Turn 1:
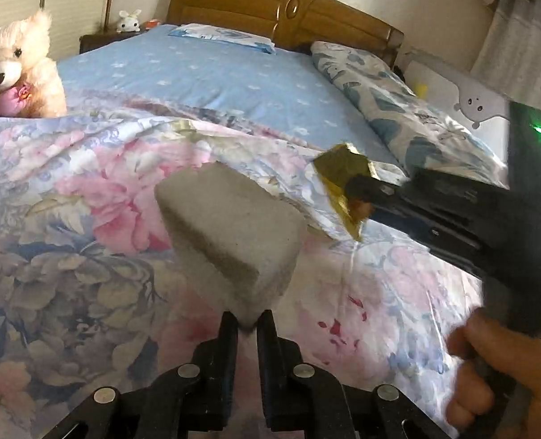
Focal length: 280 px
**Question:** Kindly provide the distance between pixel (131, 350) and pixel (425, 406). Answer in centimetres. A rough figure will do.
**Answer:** Roughly 18 centimeters

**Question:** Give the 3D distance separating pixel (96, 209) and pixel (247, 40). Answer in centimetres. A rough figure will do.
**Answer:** Roughly 177 centimeters

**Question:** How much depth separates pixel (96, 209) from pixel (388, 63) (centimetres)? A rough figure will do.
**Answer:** Roughly 167 centimeters

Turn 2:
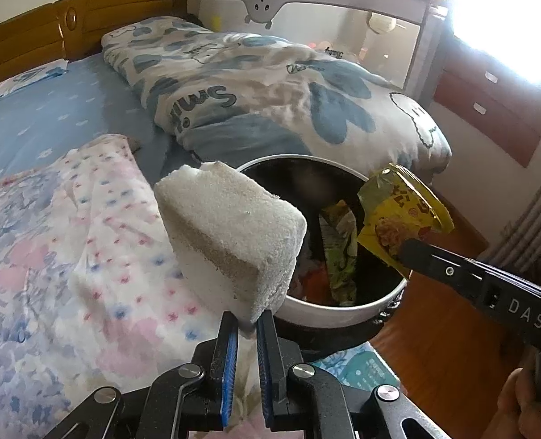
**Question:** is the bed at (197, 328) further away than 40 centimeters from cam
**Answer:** No

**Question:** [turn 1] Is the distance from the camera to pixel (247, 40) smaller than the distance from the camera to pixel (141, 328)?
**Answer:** No

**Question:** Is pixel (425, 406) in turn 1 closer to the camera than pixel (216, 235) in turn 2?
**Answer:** No

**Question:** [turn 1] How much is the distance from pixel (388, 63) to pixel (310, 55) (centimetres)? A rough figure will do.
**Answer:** Roughly 65 centimeters

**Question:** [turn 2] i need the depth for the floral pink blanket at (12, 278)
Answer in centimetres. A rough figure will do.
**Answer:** Roughly 17 centimeters

